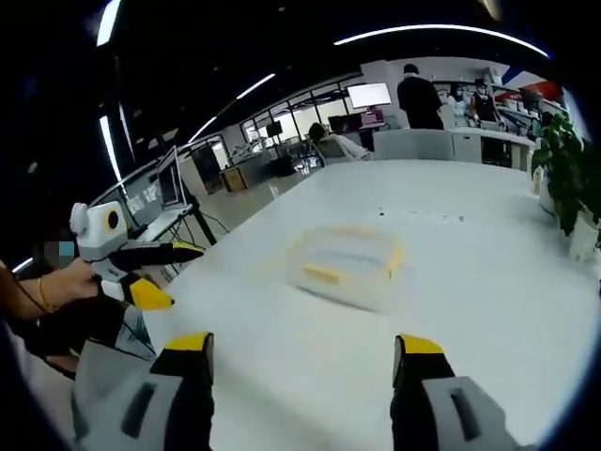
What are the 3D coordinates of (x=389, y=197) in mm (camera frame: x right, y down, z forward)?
(266, -131, 551)

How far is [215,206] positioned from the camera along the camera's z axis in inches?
173.70

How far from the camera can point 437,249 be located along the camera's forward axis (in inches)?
12.46

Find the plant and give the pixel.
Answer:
(568, 178)

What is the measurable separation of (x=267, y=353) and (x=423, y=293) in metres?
0.254

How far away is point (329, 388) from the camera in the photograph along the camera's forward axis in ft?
0.621

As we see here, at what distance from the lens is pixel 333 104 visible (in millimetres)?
4583

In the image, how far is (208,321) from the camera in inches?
13.54

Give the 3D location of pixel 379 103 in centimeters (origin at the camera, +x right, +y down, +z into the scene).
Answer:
(112.2, -197.3, 218.1)

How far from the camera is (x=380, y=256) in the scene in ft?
1.177

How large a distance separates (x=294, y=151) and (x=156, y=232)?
16.625 ft

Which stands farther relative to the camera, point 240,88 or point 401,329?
point 240,88

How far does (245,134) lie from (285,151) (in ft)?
5.676

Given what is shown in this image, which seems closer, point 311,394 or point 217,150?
point 311,394

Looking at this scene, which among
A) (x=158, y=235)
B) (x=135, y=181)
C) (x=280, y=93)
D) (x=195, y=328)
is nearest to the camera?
(x=195, y=328)

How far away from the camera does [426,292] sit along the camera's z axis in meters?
0.255

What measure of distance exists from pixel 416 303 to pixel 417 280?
4.6 centimetres

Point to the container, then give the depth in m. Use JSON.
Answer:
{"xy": [347, 257], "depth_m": 0.388}

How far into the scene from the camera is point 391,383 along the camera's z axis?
16.9 cm
